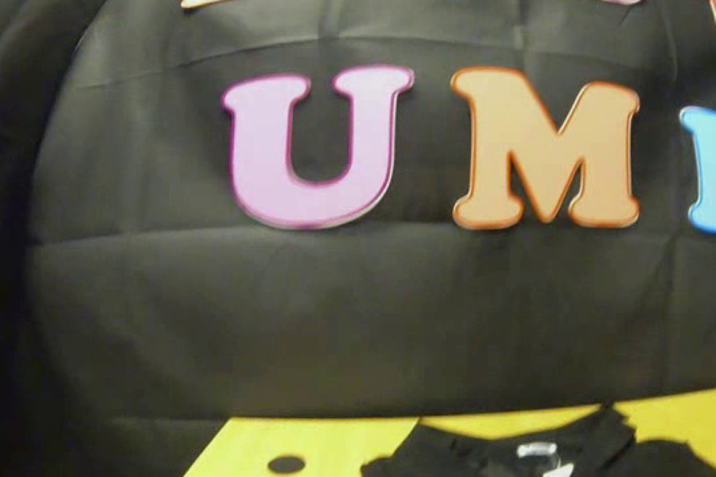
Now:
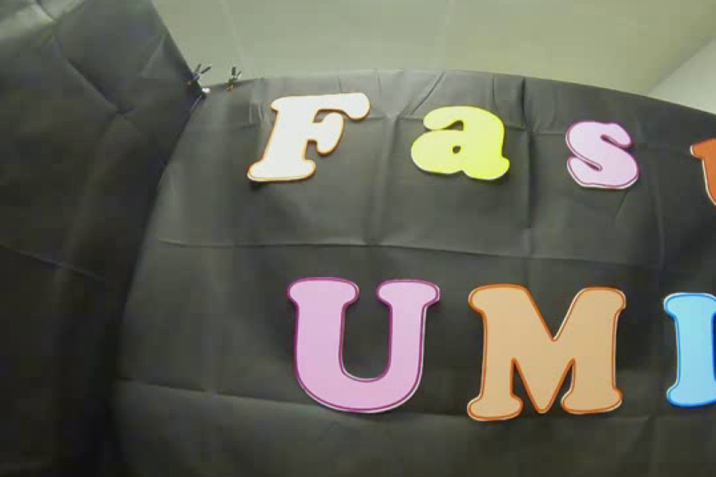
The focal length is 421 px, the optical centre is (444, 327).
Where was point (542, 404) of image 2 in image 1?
[546, 209]
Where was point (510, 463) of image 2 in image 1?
[509, 288]
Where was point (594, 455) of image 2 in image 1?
[608, 282]
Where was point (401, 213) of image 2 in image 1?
[364, 9]
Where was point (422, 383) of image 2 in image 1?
[394, 181]
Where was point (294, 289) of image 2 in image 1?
[230, 95]
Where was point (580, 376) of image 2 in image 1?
[591, 179]
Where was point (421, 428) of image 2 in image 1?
[394, 242]
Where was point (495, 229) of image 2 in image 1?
[481, 23]
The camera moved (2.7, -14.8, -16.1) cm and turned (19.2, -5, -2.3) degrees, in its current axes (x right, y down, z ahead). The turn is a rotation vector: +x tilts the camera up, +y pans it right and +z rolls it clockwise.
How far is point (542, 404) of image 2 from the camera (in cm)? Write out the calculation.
Same point in image 1: (546, 209)
Lens distortion: too large to triangulate
Depth ≈ 80.1 cm
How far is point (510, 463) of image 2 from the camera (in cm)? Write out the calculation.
Same point in image 1: (509, 288)
Lens distortion: too large to triangulate
Depth ≈ 79.0 cm
